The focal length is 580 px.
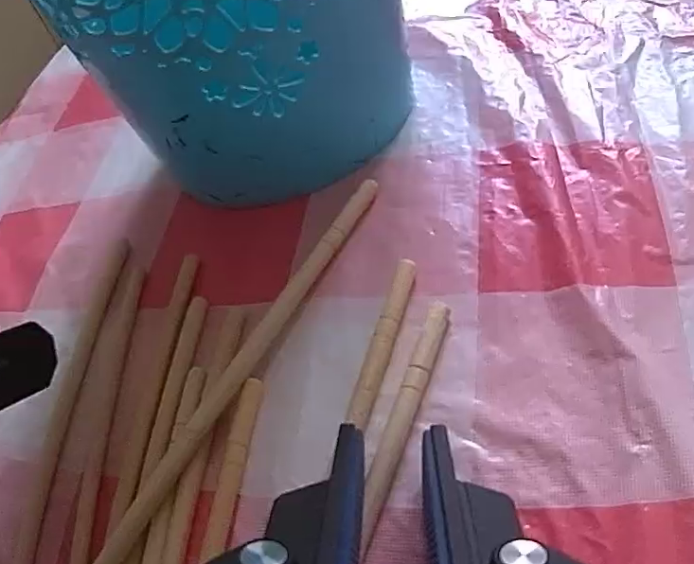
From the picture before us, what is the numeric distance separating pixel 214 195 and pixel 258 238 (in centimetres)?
2.5

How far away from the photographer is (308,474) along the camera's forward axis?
134 mm

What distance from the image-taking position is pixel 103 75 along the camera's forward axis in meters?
0.157

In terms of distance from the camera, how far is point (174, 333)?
0.172m

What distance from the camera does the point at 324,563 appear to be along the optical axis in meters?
0.078

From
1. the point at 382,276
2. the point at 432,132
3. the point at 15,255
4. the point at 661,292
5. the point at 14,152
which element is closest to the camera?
the point at 661,292

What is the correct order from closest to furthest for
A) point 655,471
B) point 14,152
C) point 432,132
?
point 655,471 < point 432,132 < point 14,152

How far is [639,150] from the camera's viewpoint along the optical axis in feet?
0.539

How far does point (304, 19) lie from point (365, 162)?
0.061 meters

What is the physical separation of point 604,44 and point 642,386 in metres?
0.145

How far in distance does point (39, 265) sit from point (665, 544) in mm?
233

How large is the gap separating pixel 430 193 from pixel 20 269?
0.170m

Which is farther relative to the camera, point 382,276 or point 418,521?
point 382,276

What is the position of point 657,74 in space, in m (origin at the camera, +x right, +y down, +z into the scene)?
(0.112, -0.078, 0.182)

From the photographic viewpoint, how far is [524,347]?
0.138 m

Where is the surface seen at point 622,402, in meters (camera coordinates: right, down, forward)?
(0.063, 0.028, 0.122)

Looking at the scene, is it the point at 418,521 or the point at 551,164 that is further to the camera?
the point at 551,164

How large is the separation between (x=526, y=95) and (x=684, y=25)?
86mm

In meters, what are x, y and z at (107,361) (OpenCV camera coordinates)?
(-0.077, 0.025, 0.175)

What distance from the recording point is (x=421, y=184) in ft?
0.595

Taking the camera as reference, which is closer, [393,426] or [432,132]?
[393,426]

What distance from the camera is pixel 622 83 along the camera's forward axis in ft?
0.602

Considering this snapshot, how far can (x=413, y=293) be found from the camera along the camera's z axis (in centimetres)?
15.8
